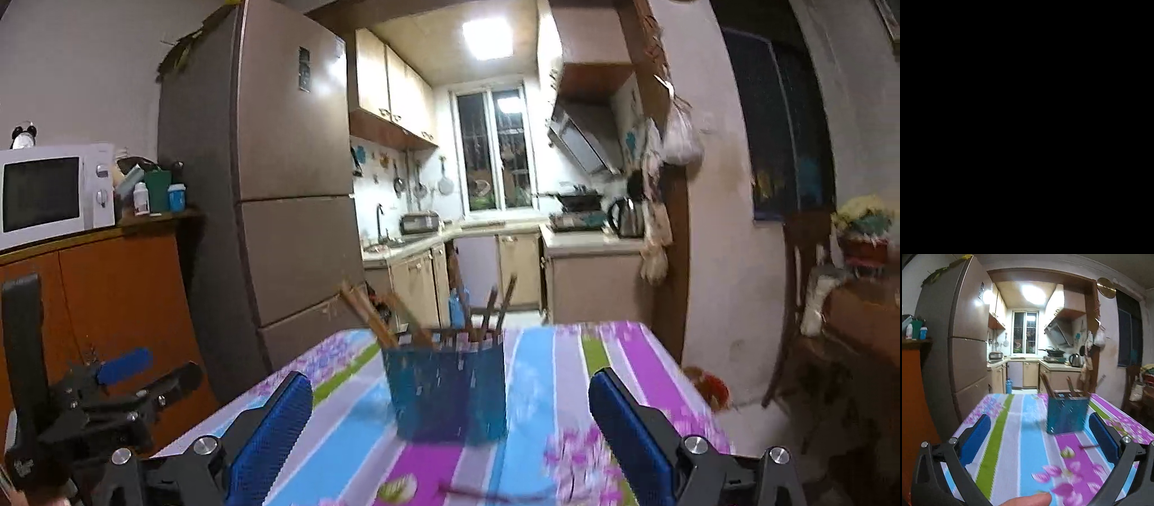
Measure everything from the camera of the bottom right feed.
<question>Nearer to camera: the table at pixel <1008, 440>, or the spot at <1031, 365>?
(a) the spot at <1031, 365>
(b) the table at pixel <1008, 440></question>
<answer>b</answer>
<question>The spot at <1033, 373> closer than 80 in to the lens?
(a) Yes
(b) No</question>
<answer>b</answer>
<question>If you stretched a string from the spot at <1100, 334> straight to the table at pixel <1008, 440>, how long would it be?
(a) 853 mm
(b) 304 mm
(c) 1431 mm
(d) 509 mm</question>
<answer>c</answer>
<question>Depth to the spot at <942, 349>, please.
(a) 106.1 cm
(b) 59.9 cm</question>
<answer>b</answer>
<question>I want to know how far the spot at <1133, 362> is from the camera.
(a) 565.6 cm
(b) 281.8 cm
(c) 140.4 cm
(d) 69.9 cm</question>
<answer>c</answer>
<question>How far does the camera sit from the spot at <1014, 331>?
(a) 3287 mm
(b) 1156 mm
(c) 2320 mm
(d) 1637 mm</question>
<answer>a</answer>
